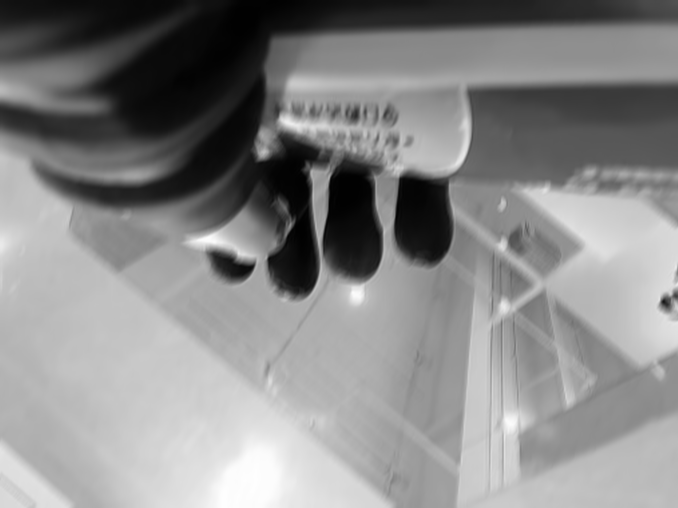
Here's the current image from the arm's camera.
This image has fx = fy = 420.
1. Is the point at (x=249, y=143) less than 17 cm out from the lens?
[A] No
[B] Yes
[B]
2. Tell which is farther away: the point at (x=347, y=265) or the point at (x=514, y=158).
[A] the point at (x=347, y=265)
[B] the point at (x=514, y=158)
[A]
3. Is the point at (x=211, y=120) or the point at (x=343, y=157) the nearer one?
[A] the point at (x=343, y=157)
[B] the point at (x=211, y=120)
[B]
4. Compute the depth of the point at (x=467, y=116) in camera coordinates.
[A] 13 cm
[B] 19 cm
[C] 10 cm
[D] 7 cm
[D]
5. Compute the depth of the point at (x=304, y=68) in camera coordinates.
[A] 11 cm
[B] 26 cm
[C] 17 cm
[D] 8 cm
[D]
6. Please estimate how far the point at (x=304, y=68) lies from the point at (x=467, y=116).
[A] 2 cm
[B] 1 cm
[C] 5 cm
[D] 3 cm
[D]
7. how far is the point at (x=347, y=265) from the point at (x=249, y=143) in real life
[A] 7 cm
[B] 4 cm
[A]
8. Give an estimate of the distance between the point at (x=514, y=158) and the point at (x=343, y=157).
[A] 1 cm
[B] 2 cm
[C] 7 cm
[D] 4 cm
[D]
